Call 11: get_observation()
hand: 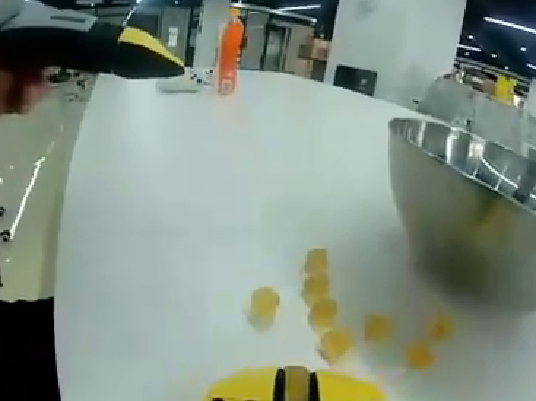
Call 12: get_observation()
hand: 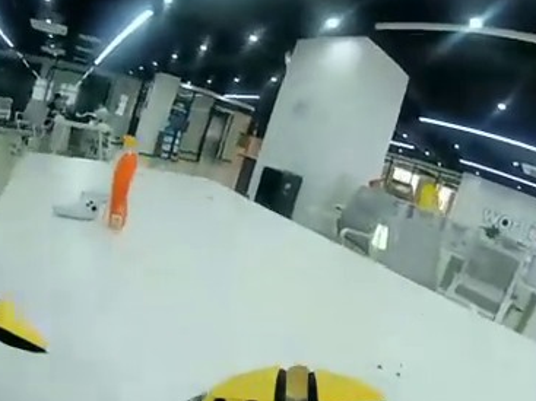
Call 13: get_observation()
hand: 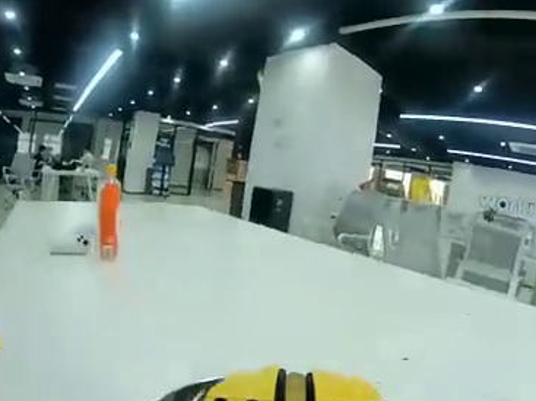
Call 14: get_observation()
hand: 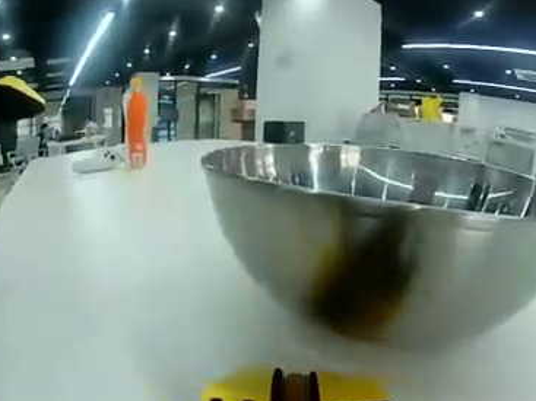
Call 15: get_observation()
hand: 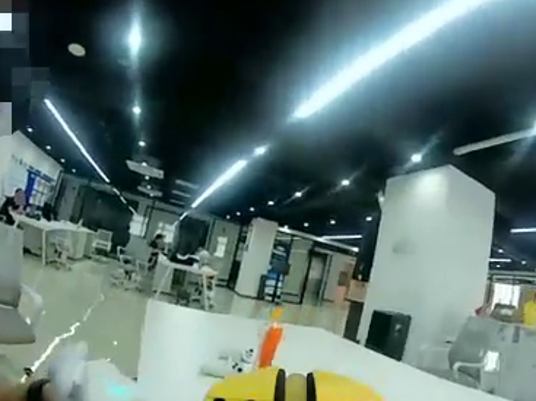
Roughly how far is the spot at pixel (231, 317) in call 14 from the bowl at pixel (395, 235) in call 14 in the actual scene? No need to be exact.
13 centimeters
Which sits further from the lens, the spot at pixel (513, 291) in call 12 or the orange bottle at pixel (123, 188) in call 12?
the spot at pixel (513, 291) in call 12
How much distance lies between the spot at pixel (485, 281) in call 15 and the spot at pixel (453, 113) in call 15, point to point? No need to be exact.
207 centimeters
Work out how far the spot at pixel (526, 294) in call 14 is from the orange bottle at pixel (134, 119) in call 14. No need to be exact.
79 centimeters
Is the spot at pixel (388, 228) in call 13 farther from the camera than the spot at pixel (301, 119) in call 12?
no
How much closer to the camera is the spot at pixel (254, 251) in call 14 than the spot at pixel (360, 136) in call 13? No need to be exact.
327 centimeters
